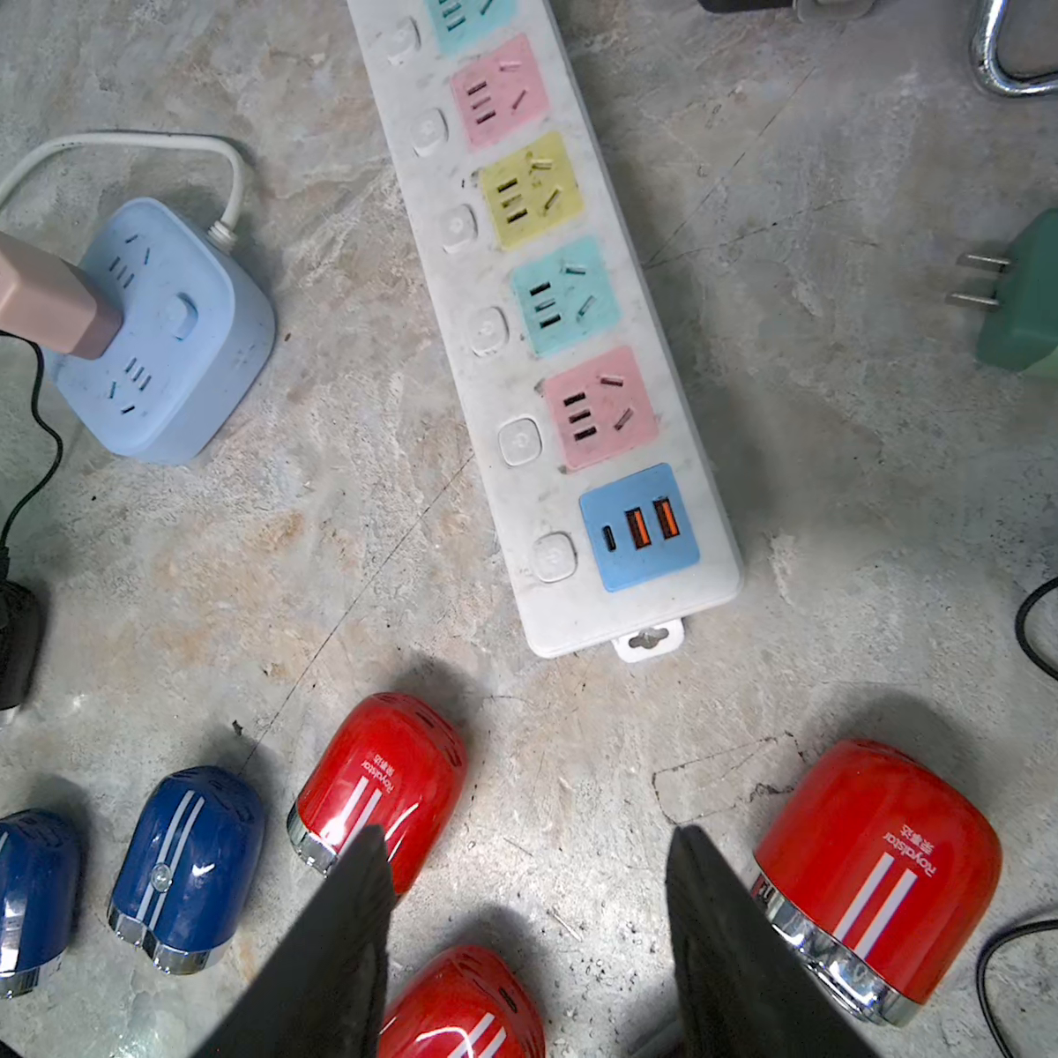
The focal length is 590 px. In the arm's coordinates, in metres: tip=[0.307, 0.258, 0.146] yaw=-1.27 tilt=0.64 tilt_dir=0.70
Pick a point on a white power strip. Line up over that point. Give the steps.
White power strip: pixel (557, 320)
Going straight down, the gripper lands at: (623, 709)
Error right in the picture ≈ -0.018 m
Error up in the picture ≈ 0.133 m
Picture right, in the arm's axes = (cos(yaw), sin(yaw)) = (cos(-1.27), sin(-1.27)) = (0.296, -0.955)
Picture up, in the arm's axes = (-sin(yaw), cos(yaw)) = (0.955, 0.296)
Move = error right × picture right + error up × picture up = -0.018 × (0.296, -0.955) + 0.133 × (0.955, 0.296) = (0.122, 0.057) m
New position = tip + move = (0.307, 0.258) + (0.122, 0.057) = (0.429, 0.315) m
Distance to move = √(0.122² + 0.057²) = 0.135 m
Lined up before moving (within 0.02 m)? 0.135 ≥ 0.02, so no
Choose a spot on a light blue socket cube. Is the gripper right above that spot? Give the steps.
Light blue socket cube: pixel (180, 339)
Going straight down, the gripper lands at: (623, 709)
Error right in the picture ≈ -0.189 m
Error up in the picture ≈ 0.143 m
Picture right, in the arm's axes = (cos(yaw), sin(yaw)) = (cos(-1.27), sin(-1.27)) = (0.296, -0.955)
Picture up, in the arm's axes = (-sin(yaw), cos(yaw)) = (0.955, 0.296)
Move = error right × picture right + error up × picture up = -0.189 × (0.296, -0.955) + 0.143 × (0.955, 0.296) = (0.081, 0.223) m
New position = tip + move = (0.307, 0.258) + (0.081, 0.223) = (0.388, 0.481) m
Distance to move = √(0.081² + 0.223²) = 0.237 m
Lined up (within 0.02 m)? 0.237 ≥ 0.02, so no
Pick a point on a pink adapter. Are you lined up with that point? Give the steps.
Pink adapter: pixel (33, 292)
Going straight down, the gripper lands at: (623, 709)
Error right in the picture ≈ -0.225 m
Error up in the picture ≈ 0.150 m
Picture right, in the arm's axes = (cos(yaw), sin(yaw)) = (cos(-1.27), sin(-1.27)) = (0.296, -0.955)
Picture up, in the arm's axes = (-sin(yaw), cos(yaw)) = (0.955, 0.296)
Move = error right × picture right + error up × picture up = -0.225 × (0.296, -0.955) + 0.150 × (0.955, 0.296) = (0.077, 0.259) m
New position = tip + move = (0.307, 0.258) + (0.077, 0.259) = (0.384, 0.517) m
Distance to move = √(0.077² + 0.259²) = 0.270 m
Lined up (within 0.02 m)? 0.270 ≥ 0.02, so no
